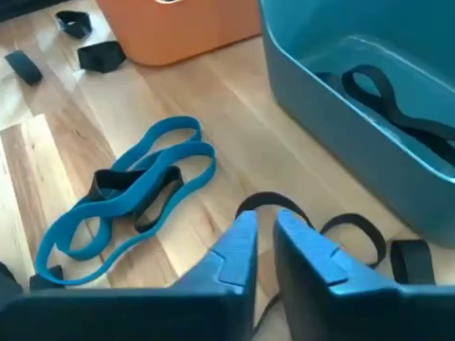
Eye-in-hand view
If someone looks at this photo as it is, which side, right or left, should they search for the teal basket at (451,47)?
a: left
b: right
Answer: b
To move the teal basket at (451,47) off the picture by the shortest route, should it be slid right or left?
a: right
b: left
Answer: a
